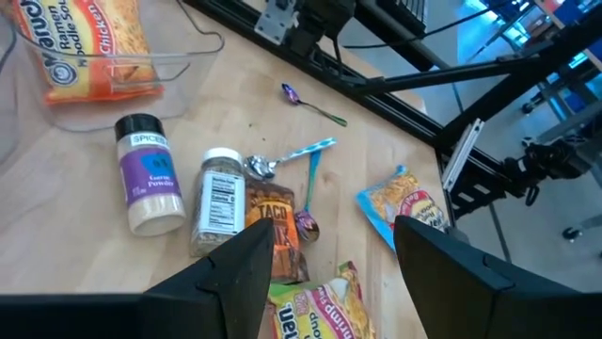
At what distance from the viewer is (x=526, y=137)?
374.3cm

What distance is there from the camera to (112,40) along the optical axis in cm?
31.2

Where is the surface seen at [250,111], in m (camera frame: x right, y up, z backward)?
(-0.076, 0.088, -0.437)

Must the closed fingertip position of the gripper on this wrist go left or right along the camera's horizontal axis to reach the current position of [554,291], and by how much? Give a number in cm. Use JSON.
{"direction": "right", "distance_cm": 3.7}

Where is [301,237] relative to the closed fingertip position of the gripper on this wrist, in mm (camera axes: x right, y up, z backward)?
(-12, -58, -253)

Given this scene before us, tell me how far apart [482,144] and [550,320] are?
343.0 cm

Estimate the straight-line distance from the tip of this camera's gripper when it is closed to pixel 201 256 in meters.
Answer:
0.220

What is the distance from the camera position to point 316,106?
52.4 cm

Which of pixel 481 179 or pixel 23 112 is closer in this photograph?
pixel 23 112

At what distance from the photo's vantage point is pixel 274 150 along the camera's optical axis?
1.381 ft

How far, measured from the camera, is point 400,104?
647 mm

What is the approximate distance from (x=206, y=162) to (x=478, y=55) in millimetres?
4526

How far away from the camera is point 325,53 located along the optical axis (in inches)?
23.43

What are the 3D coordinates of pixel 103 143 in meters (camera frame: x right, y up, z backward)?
(-0.202, 0.030, -0.306)

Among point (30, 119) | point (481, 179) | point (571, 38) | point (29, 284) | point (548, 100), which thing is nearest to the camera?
point (29, 284)

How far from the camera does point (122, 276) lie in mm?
254

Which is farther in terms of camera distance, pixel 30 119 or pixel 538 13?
pixel 538 13

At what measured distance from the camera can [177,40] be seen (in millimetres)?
442

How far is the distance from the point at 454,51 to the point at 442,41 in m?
0.046

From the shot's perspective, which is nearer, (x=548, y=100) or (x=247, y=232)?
(x=247, y=232)

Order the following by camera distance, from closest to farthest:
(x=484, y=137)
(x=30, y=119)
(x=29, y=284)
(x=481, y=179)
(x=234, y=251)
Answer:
(x=234, y=251) < (x=29, y=284) < (x=30, y=119) < (x=481, y=179) < (x=484, y=137)

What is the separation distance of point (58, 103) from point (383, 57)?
68.4cm

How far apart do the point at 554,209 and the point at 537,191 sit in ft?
10.277

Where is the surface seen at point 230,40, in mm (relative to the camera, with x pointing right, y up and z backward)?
(-121, 219, -505)

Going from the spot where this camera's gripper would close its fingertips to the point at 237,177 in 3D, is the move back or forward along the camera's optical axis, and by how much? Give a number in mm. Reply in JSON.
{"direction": "forward", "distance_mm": 203}

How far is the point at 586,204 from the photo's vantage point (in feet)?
10.177

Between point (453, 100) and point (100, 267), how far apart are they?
11.675 feet
